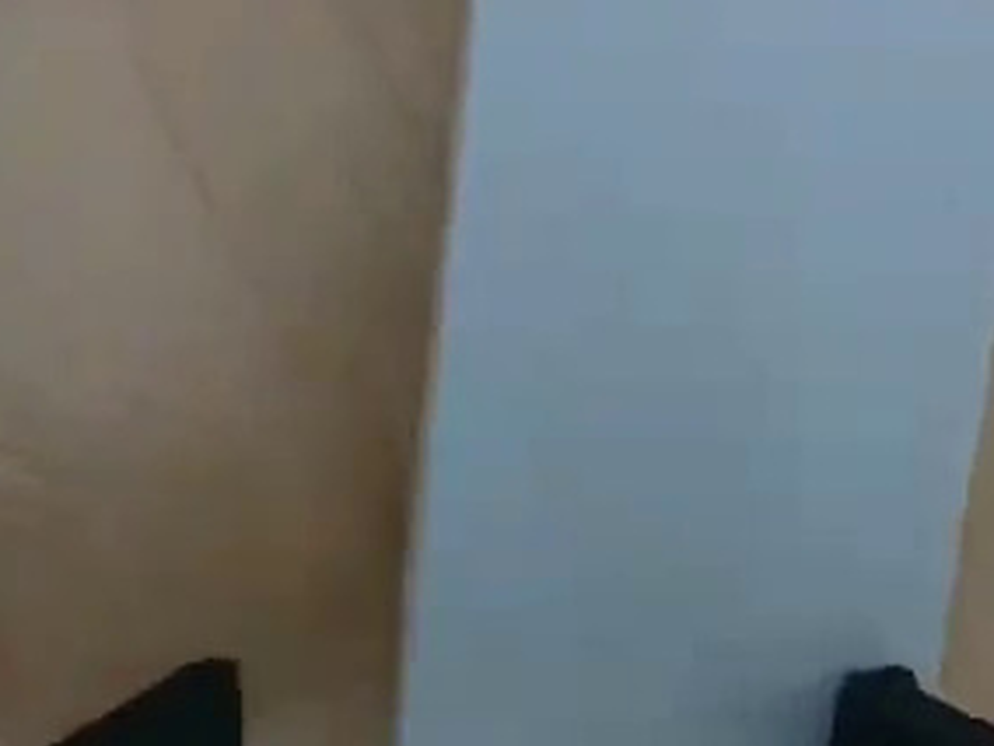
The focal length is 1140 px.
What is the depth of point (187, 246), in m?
0.111
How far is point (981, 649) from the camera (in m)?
0.116
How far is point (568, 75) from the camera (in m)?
0.091
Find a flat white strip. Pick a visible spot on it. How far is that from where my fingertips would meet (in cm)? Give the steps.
Where the fingertips would meet: pixel (539, 704), depth ≈ 10.9 cm
Flat white strip: pixel (726, 404), depth ≈ 9.4 cm
Ahead = object depth - fingertip depth = 9.4 - 10.9 = -1.5 cm
Right of the fingertips ≈ 1.4 cm
Down from the fingertips ≈ -2.7 cm
Distance = √(ahead² + right² + down²) = √((-1.5)² + 1.4² + (-2.7)²) = 3.4 cm
